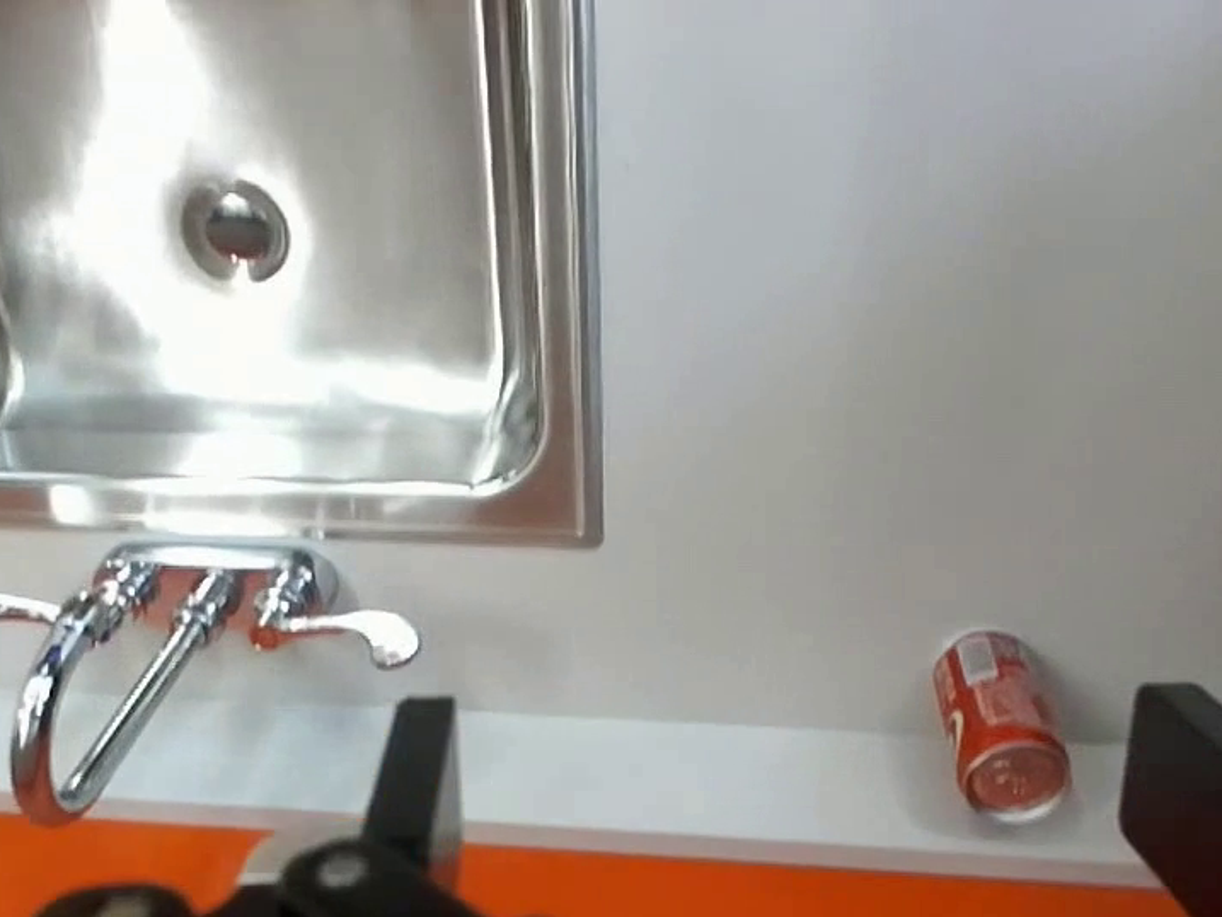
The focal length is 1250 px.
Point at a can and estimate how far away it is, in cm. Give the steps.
Location: (1013, 761)
Endpoints: (978, 631), (1025, 821)
Apparent span = √((1025 − 978)² + (821 − 631)²) = 196 px
Actual span ≈ 11.5 cm
Depth = focal length × actual span / apparent span = 1250 × 11.5 / 196 = 73.3 cm
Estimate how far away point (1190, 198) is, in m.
0.59
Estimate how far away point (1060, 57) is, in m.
0.56
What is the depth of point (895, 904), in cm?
68.9
